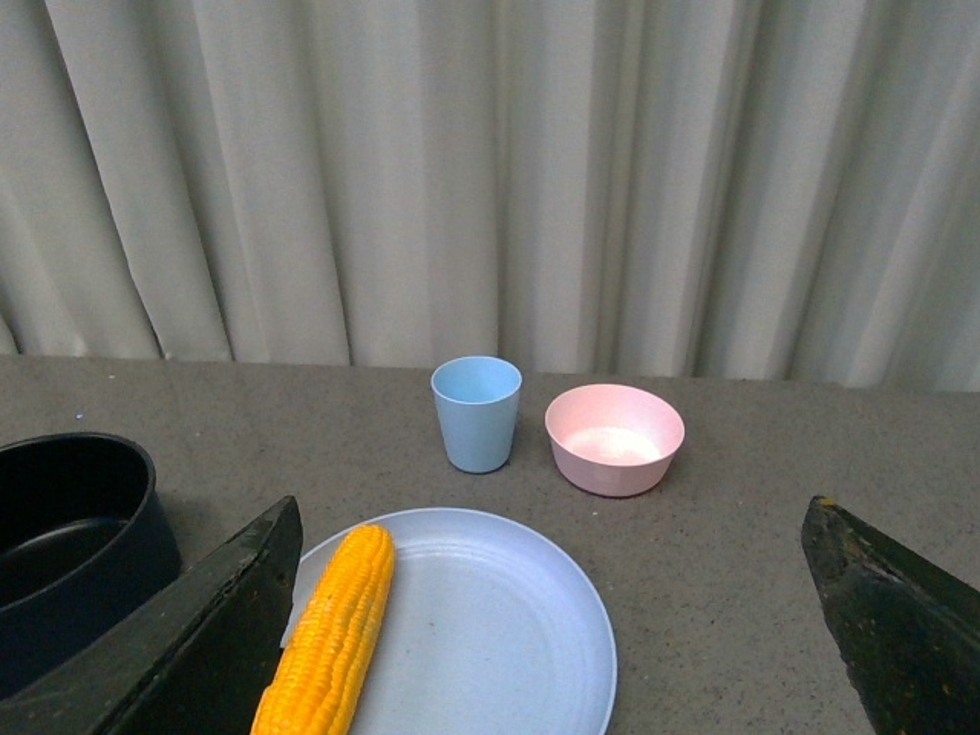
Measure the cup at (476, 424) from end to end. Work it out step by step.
Real span ≈ 10.5 cm
Edges: (476, 356), (476, 472)
Span in pixels = 472 - 356 = 116 px
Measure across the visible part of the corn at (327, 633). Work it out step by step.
Real span ≈ 4.6 cm
Edges: (297, 623), (372, 649)
Span in pixels = sqrt((372 - 297)^2 + (649 - 623)^2) = 79 px
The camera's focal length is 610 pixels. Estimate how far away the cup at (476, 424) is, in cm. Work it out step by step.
Distance from the camera = focal length * real span / span in pixels = 610 * 10.5 / 116 = 55.2 cm
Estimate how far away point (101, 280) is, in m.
0.670
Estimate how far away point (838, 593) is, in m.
0.090
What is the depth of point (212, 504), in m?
0.512
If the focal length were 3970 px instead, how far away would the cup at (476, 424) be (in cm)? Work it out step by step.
Distance from the camera = focal length * real span / span in pixels = 3970 * 10.5 / 116 = 359.4 cm
